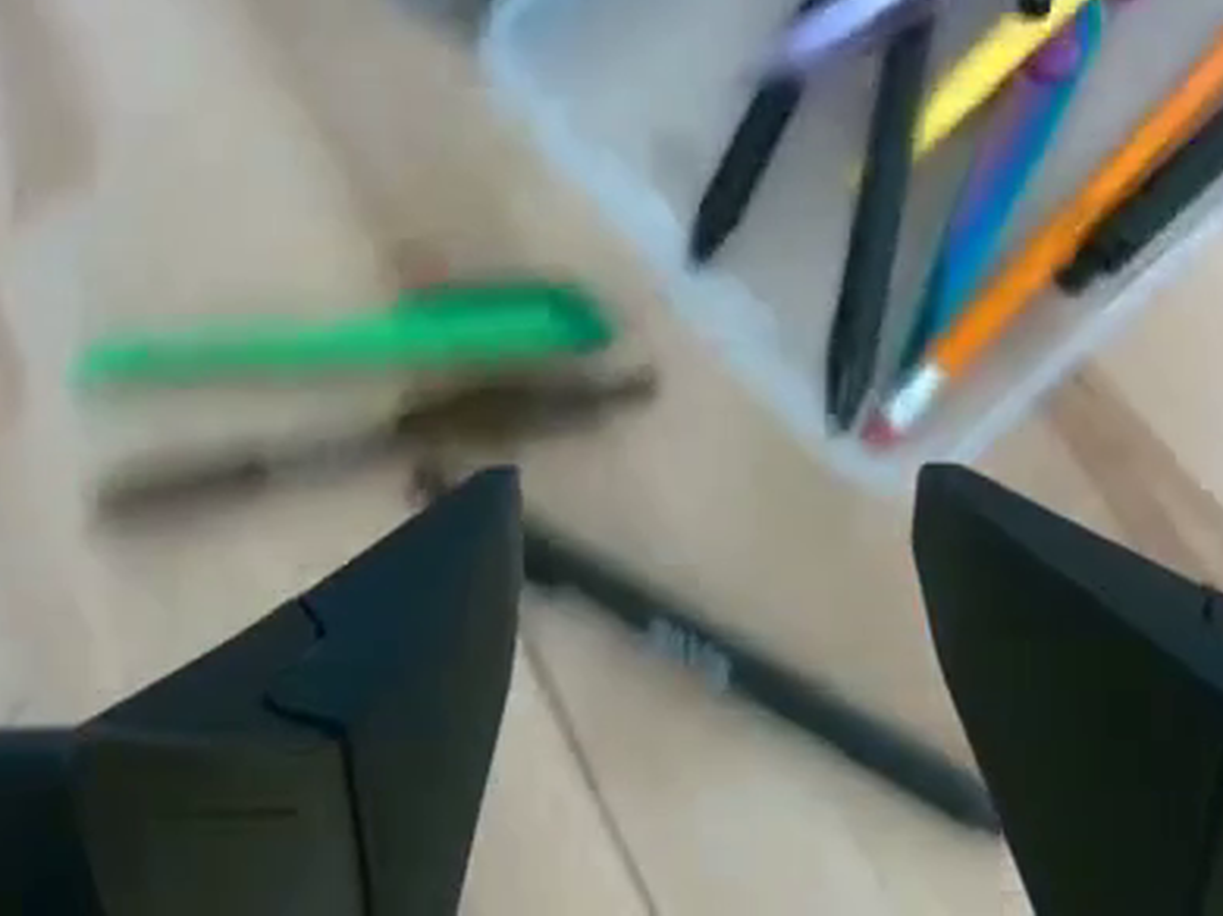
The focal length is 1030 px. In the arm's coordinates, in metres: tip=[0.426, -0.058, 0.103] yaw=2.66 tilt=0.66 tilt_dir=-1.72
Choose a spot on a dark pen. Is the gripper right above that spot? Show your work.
Dark pen: at (751, 676)
Spot straight below the gripper: (826, 572)
Offset right in the image ≈ -0.015 m
Offset up in the image ≈ -0.020 m
Image right, in the arm's axes = (cos(yaw), sin(yaw)) = (cos(2.66), sin(2.66)) = (-0.886, 0.463)
Image up, in the arm's axes = (-sin(yaw), cos(yaw)) = (-0.463, -0.886)
Move = offset right × image right + offset up × image up = -0.015 × (-0.886, 0.463) + (-0.020) × (-0.463, -0.886) = (0.023, 0.011) m
Goal = tip + move = (0.426, -0.058) + (0.023, 0.011) = (0.449, -0.047) m
Length of the move = √(0.023² + 0.011²) = 0.025 m
Lined up (within 0.02 m)? 0.025 ≥ 0.02, so no
